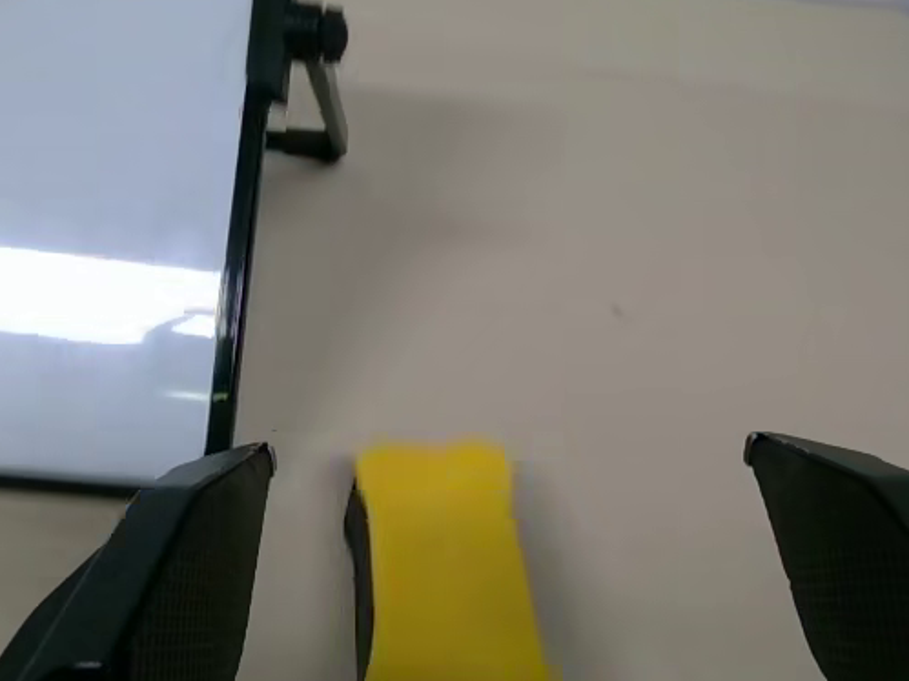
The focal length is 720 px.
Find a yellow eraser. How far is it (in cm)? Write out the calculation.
Location: (447, 603)
Opposite edges: (356, 615), (533, 607)
Apparent span = sqrt((533 - 356)**2 + (615 - 607)**2) = 177 px
Physical span ~ 3.7 cm
Distance from the camera = focal length * physical span / apparent span = 720 * 3.7 / 177 = 15.1 cm
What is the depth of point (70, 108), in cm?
16.1
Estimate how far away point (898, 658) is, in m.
0.071
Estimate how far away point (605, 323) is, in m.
0.231
